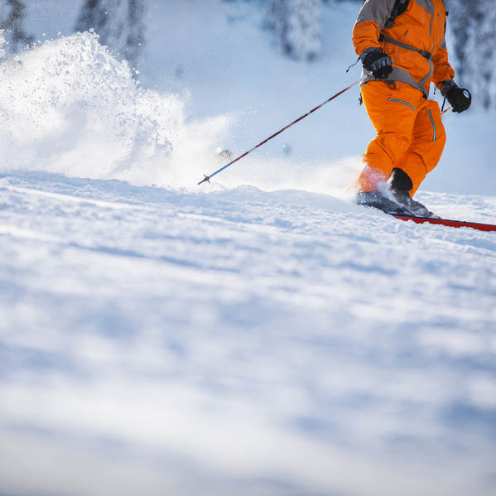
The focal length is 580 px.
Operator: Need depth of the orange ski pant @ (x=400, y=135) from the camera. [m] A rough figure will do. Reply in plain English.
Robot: Roughly 3.6 m.
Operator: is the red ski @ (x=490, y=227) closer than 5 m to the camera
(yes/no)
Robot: yes
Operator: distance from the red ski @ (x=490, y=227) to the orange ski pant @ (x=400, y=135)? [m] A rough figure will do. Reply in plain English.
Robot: My estimate is 0.8 m.
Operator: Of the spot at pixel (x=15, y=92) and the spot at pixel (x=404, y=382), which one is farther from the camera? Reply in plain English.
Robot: The spot at pixel (x=15, y=92) is further away.
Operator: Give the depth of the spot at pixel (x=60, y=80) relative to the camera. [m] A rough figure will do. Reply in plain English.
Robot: I'd estimate 4.1 m.
